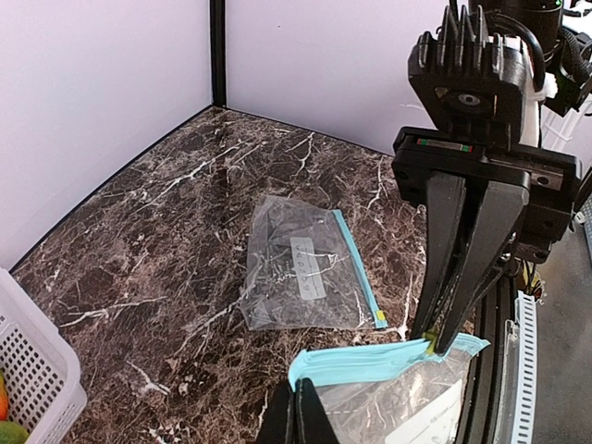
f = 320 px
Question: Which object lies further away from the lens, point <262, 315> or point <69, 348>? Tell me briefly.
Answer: Given point <262, 315> and point <69, 348>, the farther one from the lens is point <262, 315>.

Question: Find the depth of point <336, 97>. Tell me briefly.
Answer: In this image, the depth of point <336, 97> is roughly 73.0 cm.

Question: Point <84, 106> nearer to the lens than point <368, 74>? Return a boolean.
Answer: true

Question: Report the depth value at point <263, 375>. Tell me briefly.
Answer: From the viewpoint of this photo, point <263, 375> is 34.7 cm away.

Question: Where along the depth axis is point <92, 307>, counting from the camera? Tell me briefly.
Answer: Point <92, 307> sits 38.1 cm from the camera.

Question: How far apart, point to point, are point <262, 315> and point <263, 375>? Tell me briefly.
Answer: A straight line from point <262, 315> to point <263, 375> would be 7.3 cm long.

